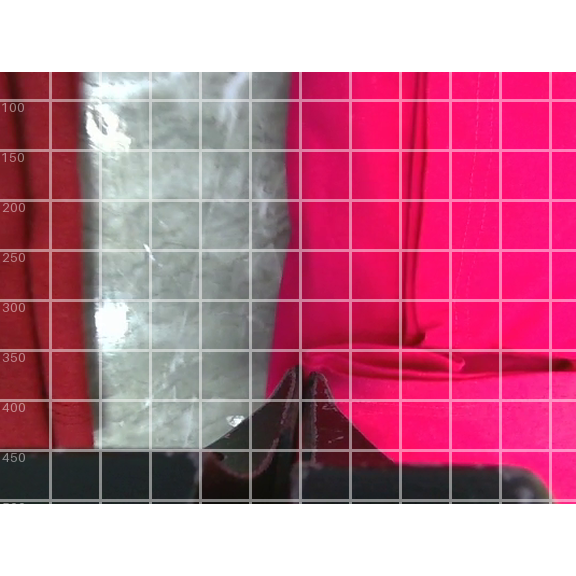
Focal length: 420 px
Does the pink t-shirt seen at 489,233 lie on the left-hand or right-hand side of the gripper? right
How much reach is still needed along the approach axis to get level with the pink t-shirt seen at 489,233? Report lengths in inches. approximately 2.0 in
